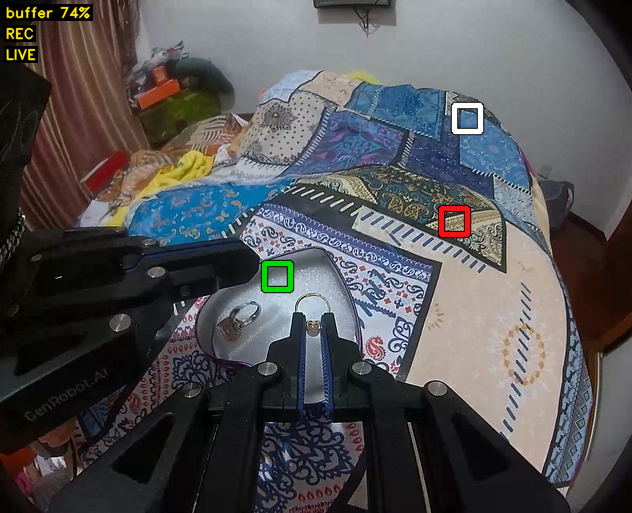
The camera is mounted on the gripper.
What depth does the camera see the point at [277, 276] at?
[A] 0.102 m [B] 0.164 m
[B]
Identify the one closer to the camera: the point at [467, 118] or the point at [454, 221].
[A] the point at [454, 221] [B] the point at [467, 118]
[A]
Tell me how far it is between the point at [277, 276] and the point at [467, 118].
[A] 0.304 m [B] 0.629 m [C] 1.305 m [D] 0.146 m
[B]
